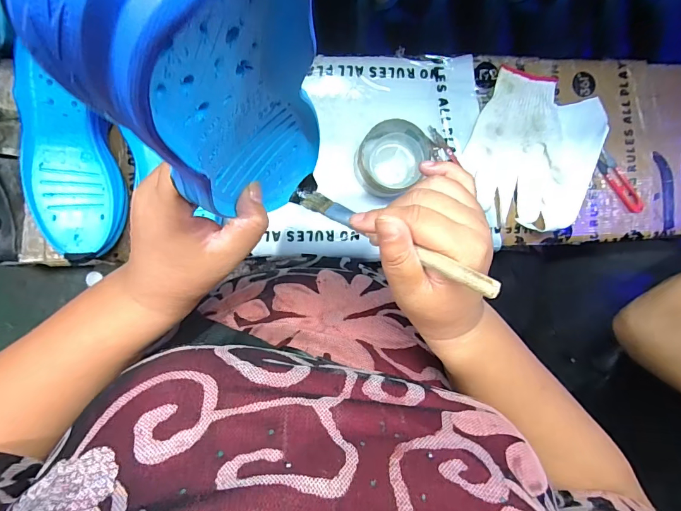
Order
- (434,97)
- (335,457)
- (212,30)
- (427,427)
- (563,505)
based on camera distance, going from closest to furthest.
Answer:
(212,30)
(335,457)
(427,427)
(563,505)
(434,97)

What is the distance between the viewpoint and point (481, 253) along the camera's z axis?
0.757 ft

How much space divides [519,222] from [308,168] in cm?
34.5

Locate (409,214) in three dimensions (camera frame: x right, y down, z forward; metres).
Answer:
(0.042, -0.025, 0.233)

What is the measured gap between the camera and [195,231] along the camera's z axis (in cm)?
23.7

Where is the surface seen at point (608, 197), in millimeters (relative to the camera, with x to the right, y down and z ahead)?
(372, -81, 536)

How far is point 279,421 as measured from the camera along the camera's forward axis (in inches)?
7.81

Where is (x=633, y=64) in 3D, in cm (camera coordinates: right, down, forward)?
(40.6, -26.5, 53.4)

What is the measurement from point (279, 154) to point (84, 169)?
28.7 centimetres

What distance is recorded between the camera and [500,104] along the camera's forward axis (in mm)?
502

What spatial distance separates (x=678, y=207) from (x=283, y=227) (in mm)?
567

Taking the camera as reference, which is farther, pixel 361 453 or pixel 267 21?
pixel 361 453

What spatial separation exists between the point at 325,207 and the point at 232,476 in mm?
180

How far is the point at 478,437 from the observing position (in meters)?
0.226

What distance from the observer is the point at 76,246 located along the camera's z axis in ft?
1.387

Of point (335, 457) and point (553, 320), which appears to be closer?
point (335, 457)

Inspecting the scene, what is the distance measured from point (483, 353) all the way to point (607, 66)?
0.501m

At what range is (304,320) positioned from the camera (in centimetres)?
32.3

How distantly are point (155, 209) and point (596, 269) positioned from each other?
68.3 centimetres

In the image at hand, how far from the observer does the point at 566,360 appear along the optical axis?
644mm

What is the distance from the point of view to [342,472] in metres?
0.180

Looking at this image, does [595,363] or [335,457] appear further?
[595,363]

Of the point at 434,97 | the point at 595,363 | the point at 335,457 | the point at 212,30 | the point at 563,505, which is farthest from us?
the point at 595,363
